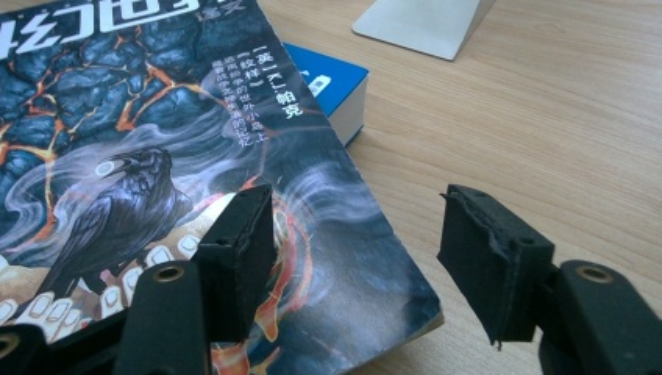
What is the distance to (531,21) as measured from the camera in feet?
0.833

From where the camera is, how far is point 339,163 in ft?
0.407

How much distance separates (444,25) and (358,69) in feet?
0.418

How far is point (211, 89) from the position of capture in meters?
0.152

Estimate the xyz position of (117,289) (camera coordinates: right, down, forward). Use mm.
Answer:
(-57, 27, 91)

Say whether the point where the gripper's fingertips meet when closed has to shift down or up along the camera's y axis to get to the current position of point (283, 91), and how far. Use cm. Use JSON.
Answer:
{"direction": "up", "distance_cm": 5.1}

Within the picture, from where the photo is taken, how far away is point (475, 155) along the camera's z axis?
0.188 meters

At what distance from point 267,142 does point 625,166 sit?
18.6cm

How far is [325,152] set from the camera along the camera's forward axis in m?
0.127

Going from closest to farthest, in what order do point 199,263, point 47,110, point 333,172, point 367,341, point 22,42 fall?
point 199,263
point 367,341
point 333,172
point 47,110
point 22,42

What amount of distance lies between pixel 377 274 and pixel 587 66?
0.737 ft

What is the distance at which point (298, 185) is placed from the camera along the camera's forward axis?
0.393 ft

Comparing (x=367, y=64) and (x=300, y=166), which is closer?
(x=300, y=166)

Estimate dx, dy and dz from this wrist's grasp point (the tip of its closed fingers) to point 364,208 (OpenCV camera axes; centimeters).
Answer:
(0.3, -0.2, 0.1)

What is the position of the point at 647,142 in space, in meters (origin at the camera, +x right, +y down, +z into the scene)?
(0.174, -0.025, 0.185)

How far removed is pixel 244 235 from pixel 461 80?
7.95 inches

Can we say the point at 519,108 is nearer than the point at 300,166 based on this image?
No

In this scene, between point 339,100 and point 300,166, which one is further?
point 339,100

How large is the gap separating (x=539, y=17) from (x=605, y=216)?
173mm

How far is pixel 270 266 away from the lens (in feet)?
0.286

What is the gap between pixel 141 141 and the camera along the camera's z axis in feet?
0.447

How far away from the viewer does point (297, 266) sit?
0.102m

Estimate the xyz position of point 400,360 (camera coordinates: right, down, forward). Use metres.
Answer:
(0.028, 0.069, 0.135)

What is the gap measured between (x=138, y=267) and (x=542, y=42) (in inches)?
11.06

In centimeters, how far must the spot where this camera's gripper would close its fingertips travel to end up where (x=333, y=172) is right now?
1.9

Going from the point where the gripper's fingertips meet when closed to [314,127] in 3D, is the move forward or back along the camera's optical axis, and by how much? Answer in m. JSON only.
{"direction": "forward", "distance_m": 0.023}

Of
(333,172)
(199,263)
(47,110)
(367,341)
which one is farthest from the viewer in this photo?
(47,110)
